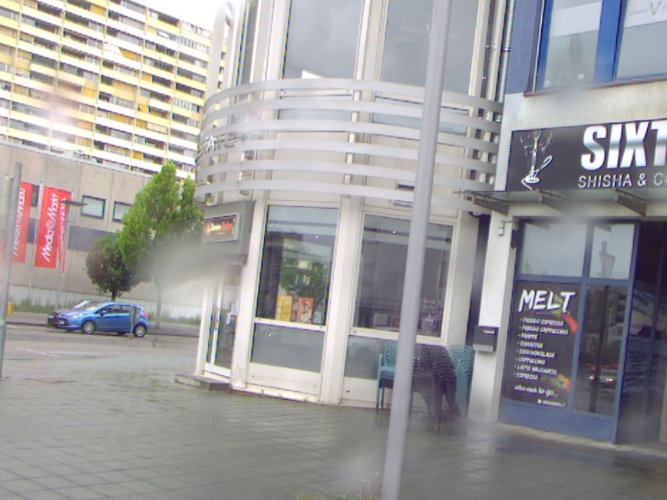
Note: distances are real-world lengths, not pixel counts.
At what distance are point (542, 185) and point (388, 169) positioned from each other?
7.95ft

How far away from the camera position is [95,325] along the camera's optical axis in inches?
1297

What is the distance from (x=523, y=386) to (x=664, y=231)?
9.90ft

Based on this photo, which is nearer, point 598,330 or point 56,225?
point 598,330

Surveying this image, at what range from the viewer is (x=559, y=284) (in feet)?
36.3

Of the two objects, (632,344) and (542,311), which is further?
(542,311)

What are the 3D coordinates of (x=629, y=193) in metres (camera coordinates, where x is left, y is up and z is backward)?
(-4.01, 0.73, -10.14)

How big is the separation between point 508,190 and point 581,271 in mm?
1604

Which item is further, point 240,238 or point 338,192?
point 240,238

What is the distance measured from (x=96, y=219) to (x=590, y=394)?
2096 inches

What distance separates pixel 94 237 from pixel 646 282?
174 feet

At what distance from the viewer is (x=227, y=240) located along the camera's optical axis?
14091mm

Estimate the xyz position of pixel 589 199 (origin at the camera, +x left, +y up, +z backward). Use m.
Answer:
(-3.66, 0.70, -10.74)

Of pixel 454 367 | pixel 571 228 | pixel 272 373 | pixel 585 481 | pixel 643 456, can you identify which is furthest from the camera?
pixel 272 373

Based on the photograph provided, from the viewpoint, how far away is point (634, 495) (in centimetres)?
689

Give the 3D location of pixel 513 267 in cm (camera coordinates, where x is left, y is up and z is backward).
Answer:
(-279, -25, -1157)

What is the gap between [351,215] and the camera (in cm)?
1256

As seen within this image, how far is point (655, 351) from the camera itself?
10.9m

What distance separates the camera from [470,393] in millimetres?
12438

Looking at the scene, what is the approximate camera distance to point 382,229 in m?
12.6

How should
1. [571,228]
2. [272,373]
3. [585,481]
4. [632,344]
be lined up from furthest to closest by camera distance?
[272,373]
[571,228]
[632,344]
[585,481]

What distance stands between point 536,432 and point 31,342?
18.3 m

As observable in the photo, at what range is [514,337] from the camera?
11463 mm
